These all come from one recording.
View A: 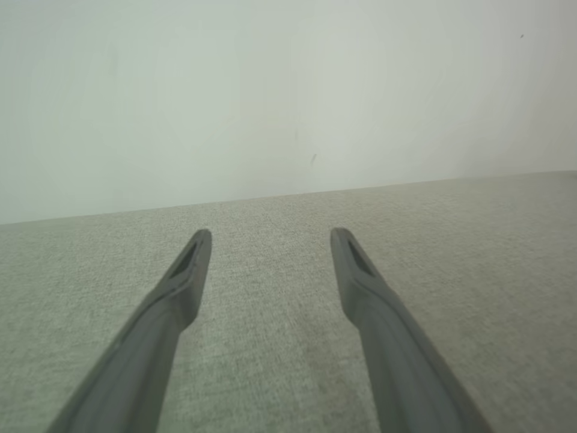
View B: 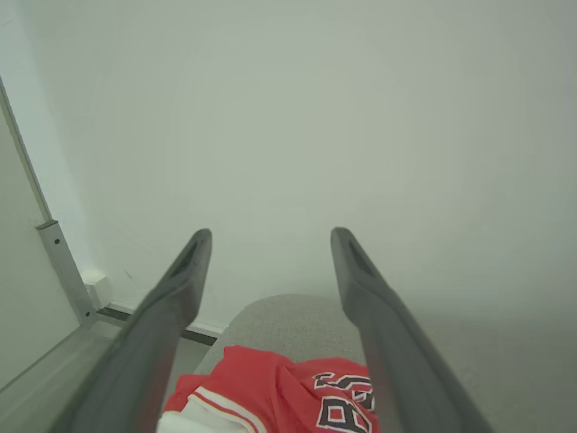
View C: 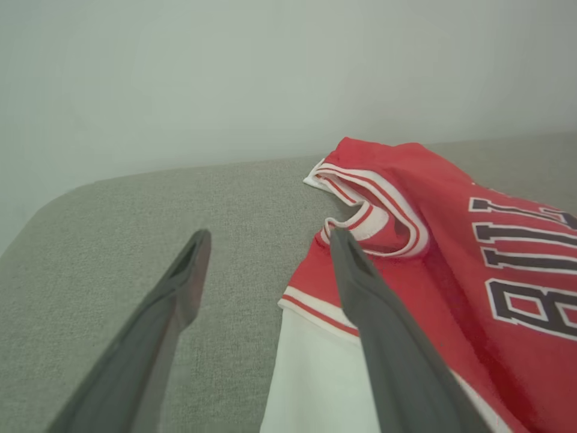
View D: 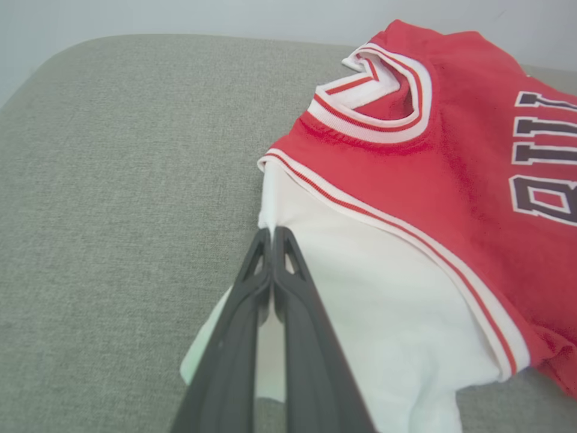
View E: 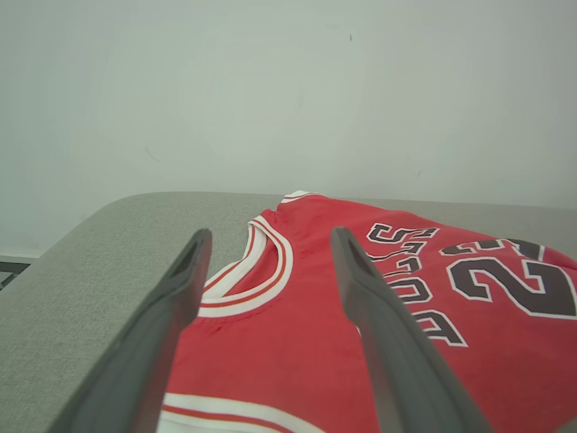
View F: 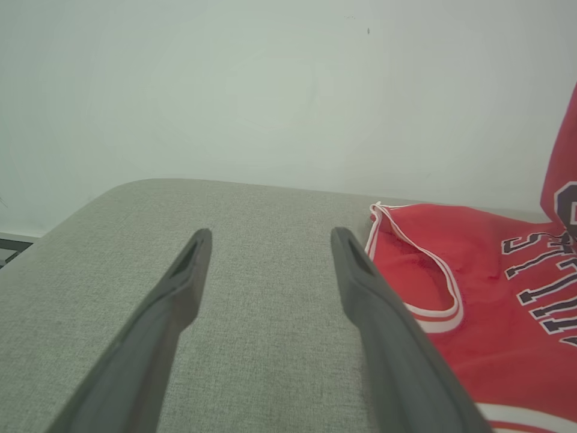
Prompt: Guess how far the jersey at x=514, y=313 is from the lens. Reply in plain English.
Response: The jersey at x=514, y=313 is at a depth of 25.5 cm.

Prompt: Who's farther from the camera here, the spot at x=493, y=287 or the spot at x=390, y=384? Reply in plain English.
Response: Looking at the spot at x=493, y=287 and the spot at x=390, y=384, the one further back is the spot at x=493, y=287.

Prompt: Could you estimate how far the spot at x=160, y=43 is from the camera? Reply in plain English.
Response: As far as I can tell, the spot at x=160, y=43 is 52.8 cm from the camera.

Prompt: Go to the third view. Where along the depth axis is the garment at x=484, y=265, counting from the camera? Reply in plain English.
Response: Along the camera's viewing axis, the garment at x=484, y=265 is 18.0 cm out.

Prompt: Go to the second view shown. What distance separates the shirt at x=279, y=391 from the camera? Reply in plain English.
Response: The depth of the shirt at x=279, y=391 is 24.4 cm.

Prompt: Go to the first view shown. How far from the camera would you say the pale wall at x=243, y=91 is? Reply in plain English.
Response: The pale wall at x=243, y=91 lies at roughly 39.1 cm from the camera.

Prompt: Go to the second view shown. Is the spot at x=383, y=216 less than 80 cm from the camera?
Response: Yes.

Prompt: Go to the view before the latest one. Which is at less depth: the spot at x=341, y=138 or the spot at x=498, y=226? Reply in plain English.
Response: Of the spot at x=341, y=138 and the spot at x=498, y=226, nearest the camera position is the spot at x=498, y=226.

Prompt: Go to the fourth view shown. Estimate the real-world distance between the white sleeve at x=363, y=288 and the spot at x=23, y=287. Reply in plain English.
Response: A straight line from the white sleeve at x=363, y=288 to the spot at x=23, y=287 would be 18.4 cm long.

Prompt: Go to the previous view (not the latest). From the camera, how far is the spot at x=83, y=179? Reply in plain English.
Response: Seen from the camera, the spot at x=83, y=179 lies at a depth of 62.4 cm.

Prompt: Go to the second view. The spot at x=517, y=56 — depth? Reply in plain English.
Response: The camera sees the spot at x=517, y=56 at a depth of 37.2 cm.

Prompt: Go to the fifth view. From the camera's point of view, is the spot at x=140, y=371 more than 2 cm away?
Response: Yes.

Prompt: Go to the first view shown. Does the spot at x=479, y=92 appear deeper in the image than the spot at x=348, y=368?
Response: Yes.

